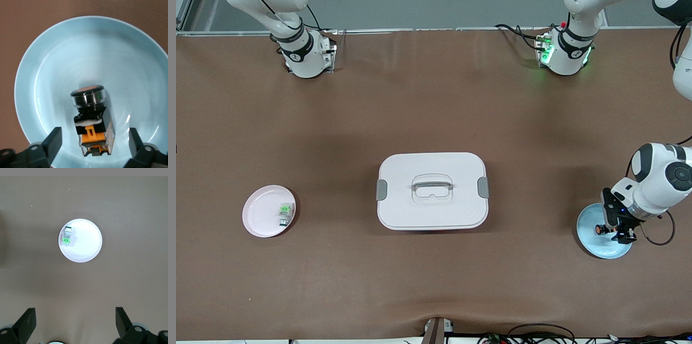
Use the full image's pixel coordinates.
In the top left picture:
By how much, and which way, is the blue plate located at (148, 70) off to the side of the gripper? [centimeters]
right: 5.5
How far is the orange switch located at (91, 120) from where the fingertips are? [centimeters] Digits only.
5.1
